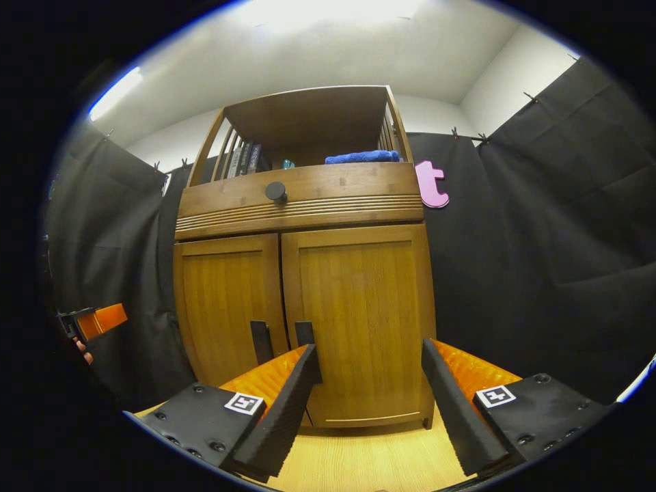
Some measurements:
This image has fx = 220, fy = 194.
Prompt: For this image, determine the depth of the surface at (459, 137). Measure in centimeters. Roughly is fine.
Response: 100

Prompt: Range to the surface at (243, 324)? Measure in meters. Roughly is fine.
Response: 0.40

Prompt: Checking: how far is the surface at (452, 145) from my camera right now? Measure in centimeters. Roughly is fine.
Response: 98

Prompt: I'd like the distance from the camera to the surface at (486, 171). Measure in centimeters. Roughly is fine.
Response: 94

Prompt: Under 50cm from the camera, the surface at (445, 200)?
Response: No

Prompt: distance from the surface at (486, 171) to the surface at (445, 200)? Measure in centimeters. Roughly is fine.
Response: 41

